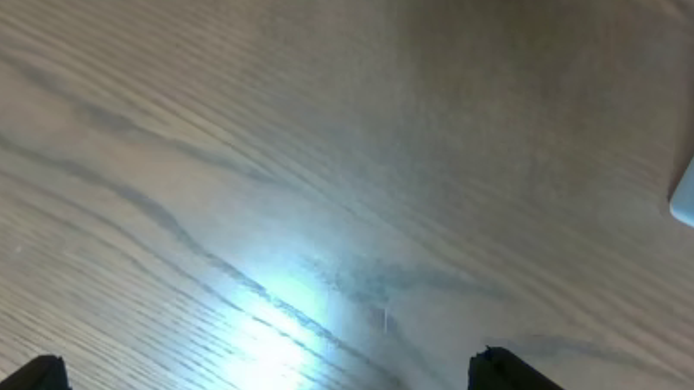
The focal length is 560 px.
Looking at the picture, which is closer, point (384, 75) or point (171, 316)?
point (384, 75)

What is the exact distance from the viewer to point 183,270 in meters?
0.35

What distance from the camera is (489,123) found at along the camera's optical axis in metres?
0.34

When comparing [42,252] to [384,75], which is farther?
[42,252]

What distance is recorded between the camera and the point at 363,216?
1.132 feet

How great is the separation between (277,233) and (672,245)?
0.746 ft

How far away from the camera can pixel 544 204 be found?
338mm

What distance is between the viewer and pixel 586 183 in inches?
13.21

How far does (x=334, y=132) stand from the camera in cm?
34.1

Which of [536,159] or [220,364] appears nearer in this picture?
[536,159]

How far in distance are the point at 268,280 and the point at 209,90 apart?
0.12 meters

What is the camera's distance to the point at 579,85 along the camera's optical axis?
331 mm

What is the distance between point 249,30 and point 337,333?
196 mm

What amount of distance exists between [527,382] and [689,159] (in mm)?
302

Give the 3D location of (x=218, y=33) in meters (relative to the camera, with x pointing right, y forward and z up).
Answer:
(-0.080, 0.340, 0.100)

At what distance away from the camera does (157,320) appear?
0.36 meters

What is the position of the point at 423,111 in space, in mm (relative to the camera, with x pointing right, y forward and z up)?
(44, 337, 50)

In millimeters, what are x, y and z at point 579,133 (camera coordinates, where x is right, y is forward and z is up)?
(131, 333, 35)

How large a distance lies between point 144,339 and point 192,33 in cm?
20.1

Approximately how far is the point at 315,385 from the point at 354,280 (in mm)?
73

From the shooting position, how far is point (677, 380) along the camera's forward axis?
343 mm
